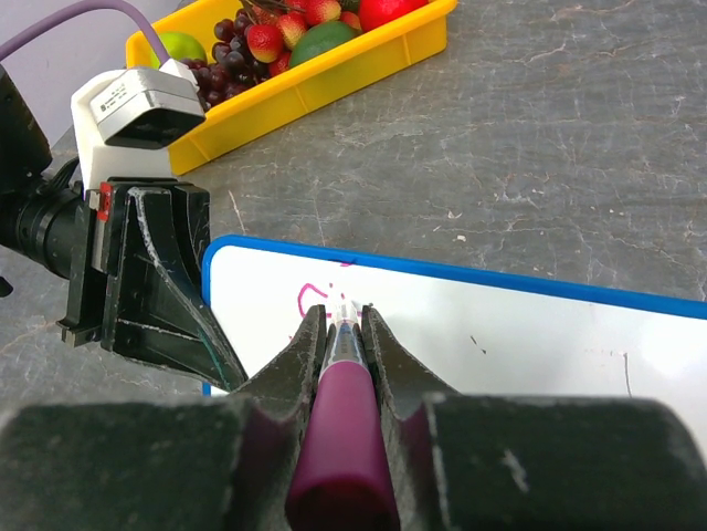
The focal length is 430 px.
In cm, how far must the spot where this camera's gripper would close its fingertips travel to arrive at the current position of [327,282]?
6.7

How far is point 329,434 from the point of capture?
7.0cm

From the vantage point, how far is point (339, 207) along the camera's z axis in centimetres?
41.7

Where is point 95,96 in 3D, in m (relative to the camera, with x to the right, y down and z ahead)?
(-0.128, -0.084, 0.213)

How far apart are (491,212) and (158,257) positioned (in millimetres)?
265

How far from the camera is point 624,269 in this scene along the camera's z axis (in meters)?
0.32

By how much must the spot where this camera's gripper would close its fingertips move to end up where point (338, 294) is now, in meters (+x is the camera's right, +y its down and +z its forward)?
(-0.004, -0.004, 0.064)

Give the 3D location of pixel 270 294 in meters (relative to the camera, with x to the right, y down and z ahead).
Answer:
(-0.043, 0.015, 0.230)

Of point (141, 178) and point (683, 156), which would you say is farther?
point (683, 156)

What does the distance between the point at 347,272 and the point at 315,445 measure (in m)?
0.14

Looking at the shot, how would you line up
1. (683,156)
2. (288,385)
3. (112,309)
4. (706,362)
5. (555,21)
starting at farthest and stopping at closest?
(555,21) → (683,156) → (112,309) → (706,362) → (288,385)

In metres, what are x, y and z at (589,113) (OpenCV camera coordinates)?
(0.216, -0.139, 0.389)

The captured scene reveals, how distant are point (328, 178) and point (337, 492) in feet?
1.30

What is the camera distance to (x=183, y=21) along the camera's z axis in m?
0.57

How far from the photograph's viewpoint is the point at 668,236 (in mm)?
317

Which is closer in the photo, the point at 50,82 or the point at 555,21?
the point at 555,21

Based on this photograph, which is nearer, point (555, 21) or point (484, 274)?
point (484, 274)

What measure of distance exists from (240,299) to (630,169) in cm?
32.6

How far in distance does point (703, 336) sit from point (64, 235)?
311 millimetres

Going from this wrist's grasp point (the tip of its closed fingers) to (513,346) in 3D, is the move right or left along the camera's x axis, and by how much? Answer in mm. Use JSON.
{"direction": "right", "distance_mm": 71}

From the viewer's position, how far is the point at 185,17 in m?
0.56

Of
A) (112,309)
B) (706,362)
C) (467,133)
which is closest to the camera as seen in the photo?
(706,362)

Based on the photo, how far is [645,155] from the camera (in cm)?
35.4

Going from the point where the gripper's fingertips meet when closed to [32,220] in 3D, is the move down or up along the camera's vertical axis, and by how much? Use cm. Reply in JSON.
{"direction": "up", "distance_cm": 4.5}

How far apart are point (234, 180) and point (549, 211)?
12.61 inches

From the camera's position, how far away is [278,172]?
46.3cm

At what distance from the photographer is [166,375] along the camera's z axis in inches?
14.98
